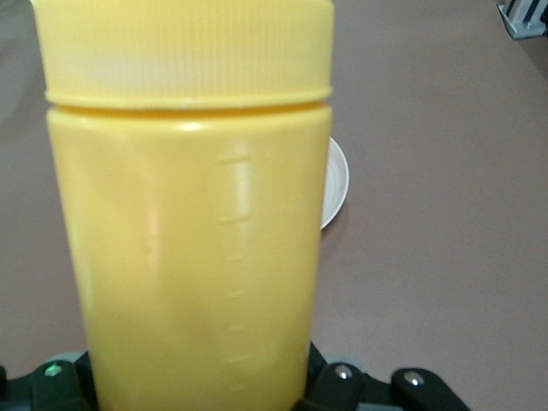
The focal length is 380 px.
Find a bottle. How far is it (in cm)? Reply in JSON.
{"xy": [188, 64], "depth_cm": 6.3}
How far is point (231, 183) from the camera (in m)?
0.070
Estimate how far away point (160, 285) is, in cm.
7.6
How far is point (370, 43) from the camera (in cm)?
60.3
